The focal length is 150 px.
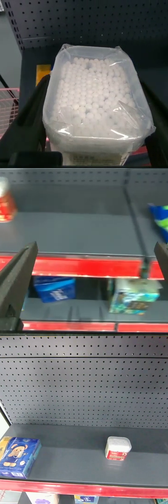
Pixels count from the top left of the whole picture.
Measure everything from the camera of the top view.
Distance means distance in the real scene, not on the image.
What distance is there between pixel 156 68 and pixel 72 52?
44.9cm

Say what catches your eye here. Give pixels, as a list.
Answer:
- cotton-swab tub (90,112)

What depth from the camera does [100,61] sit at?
12.6 centimetres

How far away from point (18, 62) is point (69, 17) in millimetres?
1474

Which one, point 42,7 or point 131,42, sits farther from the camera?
point 131,42

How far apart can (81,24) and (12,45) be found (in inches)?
67.52

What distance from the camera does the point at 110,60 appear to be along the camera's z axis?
0.419 ft

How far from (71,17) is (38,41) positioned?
13.8cm

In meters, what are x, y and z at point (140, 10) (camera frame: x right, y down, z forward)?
(0.184, -0.241, 0.511)

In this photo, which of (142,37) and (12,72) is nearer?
(142,37)

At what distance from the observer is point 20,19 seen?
0.457 m

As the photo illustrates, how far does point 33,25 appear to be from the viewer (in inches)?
18.82

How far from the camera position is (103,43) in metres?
0.574

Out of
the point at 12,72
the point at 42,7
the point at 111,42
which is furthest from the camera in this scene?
the point at 12,72

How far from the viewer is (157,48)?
0.573m

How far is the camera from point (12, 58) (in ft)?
5.948

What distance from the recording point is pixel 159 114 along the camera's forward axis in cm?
9.8

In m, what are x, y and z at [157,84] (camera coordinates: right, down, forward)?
(0.221, 0.002, 0.464)
